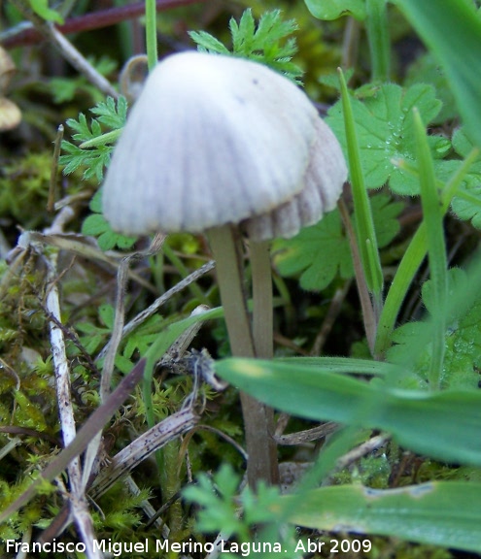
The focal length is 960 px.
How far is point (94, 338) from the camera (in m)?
0.153
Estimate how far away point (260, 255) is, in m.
0.119
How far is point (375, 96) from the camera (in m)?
0.153
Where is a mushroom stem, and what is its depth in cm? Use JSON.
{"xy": [243, 349], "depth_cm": 12.0}
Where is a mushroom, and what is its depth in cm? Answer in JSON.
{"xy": [225, 186], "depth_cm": 10.1}
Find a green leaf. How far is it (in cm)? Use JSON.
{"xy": [432, 248], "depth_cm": 11.1}
